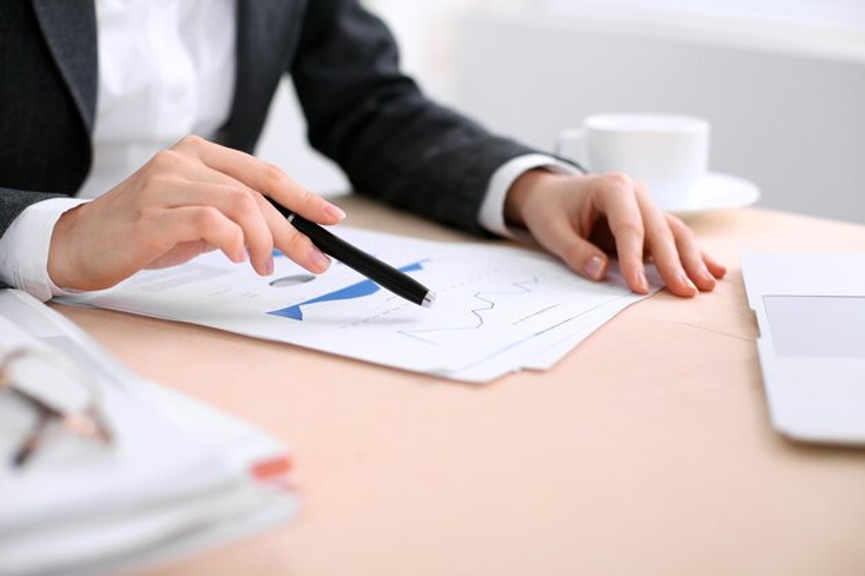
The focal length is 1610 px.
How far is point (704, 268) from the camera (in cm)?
97.4
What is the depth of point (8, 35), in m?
1.053
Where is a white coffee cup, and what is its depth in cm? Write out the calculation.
Pixel: (644, 151)
Edges: (560, 134), (708, 165)
Span in pixels = sqrt((708 - 560)^2 + (165 - 134)^2) = 151 px
True span ≈ 10.5 cm
Distance from the camera = focal length * true span / span in pixels = 1610 * 10.5 / 151 = 112.0 cm
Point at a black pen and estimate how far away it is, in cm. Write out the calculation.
Pixel: (361, 260)
Edges: (268, 199), (431, 303)
Span in pixels = sqrt((431 - 268)^2 + (303 - 199)^2) = 193 px
True span ≈ 10.6 cm
Distance from the camera = focal length * true span / span in pixels = 1610 * 10.6 / 193 = 88.4 cm
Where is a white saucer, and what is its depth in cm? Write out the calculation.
Pixel: (716, 195)
Edges: (662, 207), (756, 185)
Span in pixels = sqrt((756 - 662)^2 + (207 - 185)^2) = 97 px
True span ≈ 7.0 cm
Distance from the camera = focal length * true span / span in pixels = 1610 * 7.0 / 97 = 116.2 cm
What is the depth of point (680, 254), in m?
0.988
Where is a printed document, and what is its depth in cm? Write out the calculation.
Pixel: (382, 322)
Edges: (62, 297), (634, 301)
Span in pixels = sqrt((634 - 62)^2 + (301 - 297)^2) = 572 px
True span ≈ 32.0 cm
Distance from the camera = focal length * true span / span in pixels = 1610 * 32.0 / 572 = 90.1 cm
